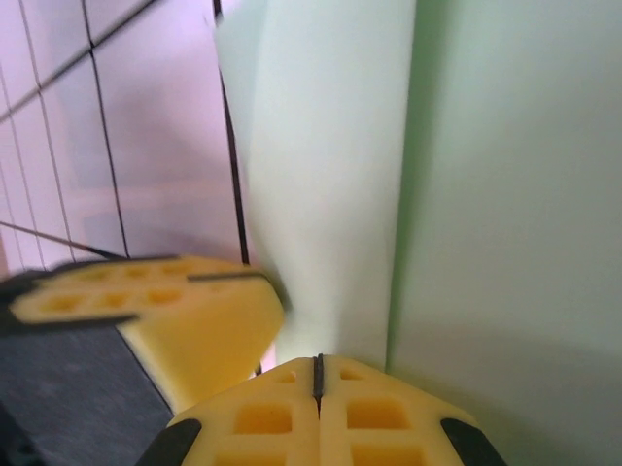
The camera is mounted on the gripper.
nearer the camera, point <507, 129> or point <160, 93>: point <507, 129>
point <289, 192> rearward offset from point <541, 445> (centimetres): 3.3
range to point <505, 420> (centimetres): 7.3
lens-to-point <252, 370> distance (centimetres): 10.0
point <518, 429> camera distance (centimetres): 7.2
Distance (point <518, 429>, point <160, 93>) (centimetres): 14.5
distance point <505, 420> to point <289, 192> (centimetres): 7.0
